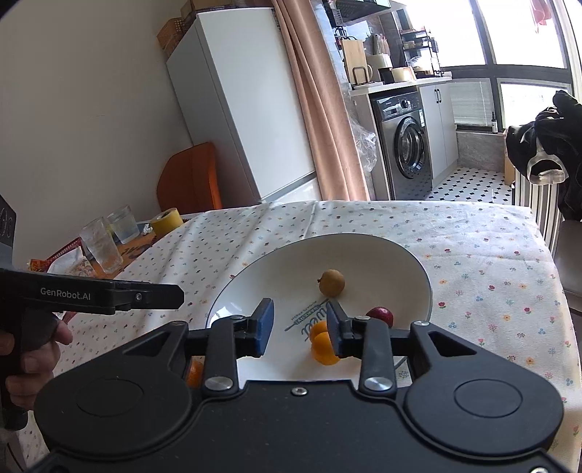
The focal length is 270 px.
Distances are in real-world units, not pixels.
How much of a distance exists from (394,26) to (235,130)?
232.8 centimetres

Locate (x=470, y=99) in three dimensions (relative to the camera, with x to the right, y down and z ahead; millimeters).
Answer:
(1676, -1373, 1989)

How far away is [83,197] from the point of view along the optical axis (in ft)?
3.514

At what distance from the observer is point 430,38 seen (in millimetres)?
1814

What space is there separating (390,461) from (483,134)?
9.178 ft

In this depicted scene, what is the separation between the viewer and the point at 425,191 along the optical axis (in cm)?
194.9

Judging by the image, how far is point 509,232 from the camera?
0.278 m

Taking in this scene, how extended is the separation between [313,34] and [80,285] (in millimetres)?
1361

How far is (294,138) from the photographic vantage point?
118.2 centimetres

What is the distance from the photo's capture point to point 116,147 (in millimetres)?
1139

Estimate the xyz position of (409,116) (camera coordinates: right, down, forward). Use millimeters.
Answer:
(785, -874, 1662)

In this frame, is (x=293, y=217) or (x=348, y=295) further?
(x=293, y=217)

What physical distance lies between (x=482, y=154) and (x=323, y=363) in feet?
8.985

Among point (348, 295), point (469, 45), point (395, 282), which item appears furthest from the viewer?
point (469, 45)

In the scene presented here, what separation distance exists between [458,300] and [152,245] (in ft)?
2.160

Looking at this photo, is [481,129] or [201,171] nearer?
[201,171]

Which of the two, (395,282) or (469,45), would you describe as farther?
(469,45)

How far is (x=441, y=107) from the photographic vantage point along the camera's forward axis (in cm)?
194.5

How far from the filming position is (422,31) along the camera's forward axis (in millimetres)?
1837

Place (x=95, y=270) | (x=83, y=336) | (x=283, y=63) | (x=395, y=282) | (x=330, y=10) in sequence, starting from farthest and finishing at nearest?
(x=330, y=10) → (x=283, y=63) → (x=95, y=270) → (x=83, y=336) → (x=395, y=282)

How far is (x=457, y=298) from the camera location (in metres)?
0.226

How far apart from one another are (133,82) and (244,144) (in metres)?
0.832

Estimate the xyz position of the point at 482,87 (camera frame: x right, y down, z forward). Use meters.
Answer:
(1.742, -1.444, 1.816)
